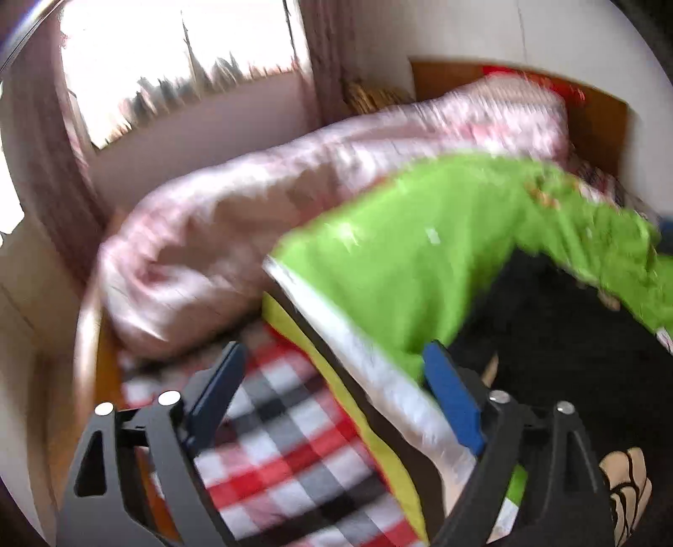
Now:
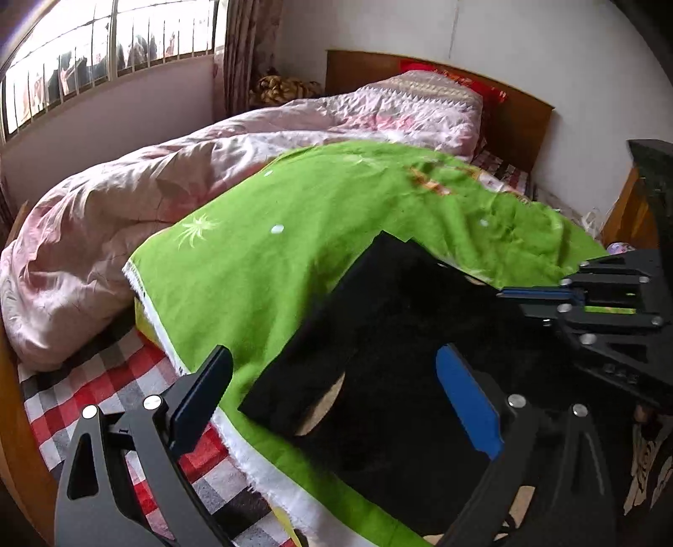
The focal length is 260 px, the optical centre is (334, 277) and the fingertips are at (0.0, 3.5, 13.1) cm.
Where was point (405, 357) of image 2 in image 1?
[541, 343]
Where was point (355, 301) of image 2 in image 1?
[506, 295]
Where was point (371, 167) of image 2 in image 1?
[495, 181]
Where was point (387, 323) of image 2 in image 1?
[529, 314]
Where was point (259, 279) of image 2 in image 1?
[424, 276]
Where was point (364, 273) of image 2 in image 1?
[510, 275]
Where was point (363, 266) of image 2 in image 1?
[508, 266]
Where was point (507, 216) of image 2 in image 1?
[605, 224]
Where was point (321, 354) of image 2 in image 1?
[484, 339]
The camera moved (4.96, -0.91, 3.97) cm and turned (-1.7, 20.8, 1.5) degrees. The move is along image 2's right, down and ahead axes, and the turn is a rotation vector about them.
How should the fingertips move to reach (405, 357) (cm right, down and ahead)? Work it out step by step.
Match in image 1: (541, 343)
Lens distortion: too large to triangulate
Depth by eye: about 13.8 cm
Right of the camera: about 4.0 cm
Down from the camera: about 4.5 cm
Offset = (right, down, depth) - fingertips = (4.0, 4.5, 13.8) - (0.0, 3.5, 13.1) = (4.0, 1.0, 0.7) cm
Between the fingers? maybe
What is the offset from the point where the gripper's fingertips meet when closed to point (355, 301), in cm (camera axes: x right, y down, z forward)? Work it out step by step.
Match in image 1: (506, 295)
Lens distortion: too large to triangulate
Depth by eye: about 15.7 cm
Right of the camera = (x - centre x) * depth / focal length = (355 - 334) * 15.7 / 260 = 1.3 cm
Down from the camera = (y - centre y) * depth / focal length = (301 - 277) * 15.7 / 260 = 1.4 cm
Offset = (right, down, depth) - fingertips = (1.3, 1.4, 15.7) - (0.0, 3.5, 13.1) = (1.3, -2.1, 2.6) cm
Between the fingers? no
